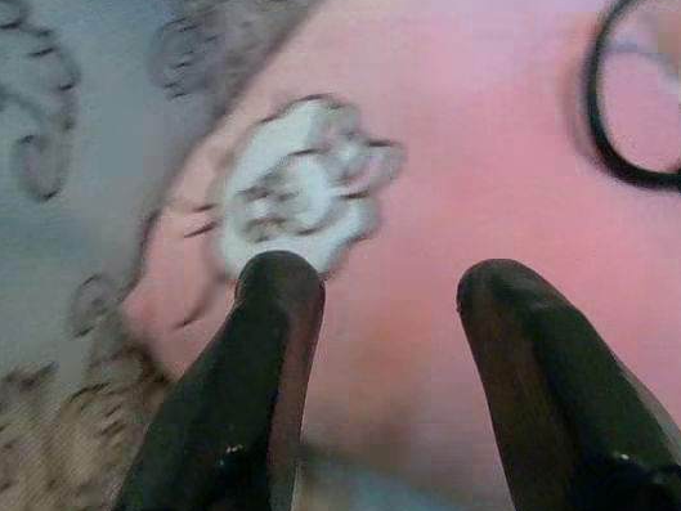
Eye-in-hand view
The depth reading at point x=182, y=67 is 188 mm.
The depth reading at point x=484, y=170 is 190 mm.
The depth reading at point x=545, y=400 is 67 mm.
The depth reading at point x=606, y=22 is 203 mm.
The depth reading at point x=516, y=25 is 215 mm.
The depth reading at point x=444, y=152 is 194 mm.
